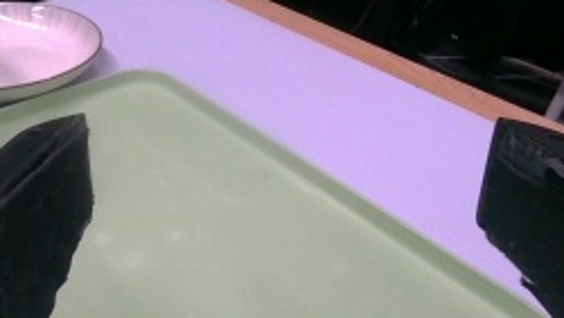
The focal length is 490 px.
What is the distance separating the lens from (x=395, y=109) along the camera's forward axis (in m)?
0.467

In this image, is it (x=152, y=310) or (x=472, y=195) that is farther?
(x=472, y=195)

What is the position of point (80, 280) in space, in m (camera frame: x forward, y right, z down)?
(0.263, -0.110, 0.066)

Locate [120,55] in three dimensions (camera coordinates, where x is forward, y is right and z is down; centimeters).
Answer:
(48.0, -16.4, -10.5)

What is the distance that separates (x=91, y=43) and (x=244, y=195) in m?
0.225

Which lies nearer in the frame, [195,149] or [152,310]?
[152,310]

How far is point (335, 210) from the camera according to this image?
338mm

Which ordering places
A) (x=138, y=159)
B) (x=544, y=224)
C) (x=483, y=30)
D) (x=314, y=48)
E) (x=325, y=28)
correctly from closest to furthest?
1. (x=544, y=224)
2. (x=138, y=159)
3. (x=314, y=48)
4. (x=325, y=28)
5. (x=483, y=30)

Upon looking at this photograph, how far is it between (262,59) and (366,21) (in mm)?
1428

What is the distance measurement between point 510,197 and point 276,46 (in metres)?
0.483

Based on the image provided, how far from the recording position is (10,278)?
69 mm

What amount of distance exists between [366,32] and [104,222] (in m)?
1.705

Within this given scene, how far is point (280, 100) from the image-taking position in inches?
17.73

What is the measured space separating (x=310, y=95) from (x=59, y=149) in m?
0.393

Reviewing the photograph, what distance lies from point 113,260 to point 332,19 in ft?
5.707

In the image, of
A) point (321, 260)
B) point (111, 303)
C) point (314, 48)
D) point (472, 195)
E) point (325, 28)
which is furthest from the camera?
point (325, 28)

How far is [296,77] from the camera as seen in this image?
1.606 ft

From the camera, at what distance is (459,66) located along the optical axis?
2.116 metres

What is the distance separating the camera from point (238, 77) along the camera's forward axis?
1.552 ft

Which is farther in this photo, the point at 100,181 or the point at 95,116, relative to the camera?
the point at 95,116

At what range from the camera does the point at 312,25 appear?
65.4 cm

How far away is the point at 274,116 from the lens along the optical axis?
16.84 inches

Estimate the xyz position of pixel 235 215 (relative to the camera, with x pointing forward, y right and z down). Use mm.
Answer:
(320, -31, 36)
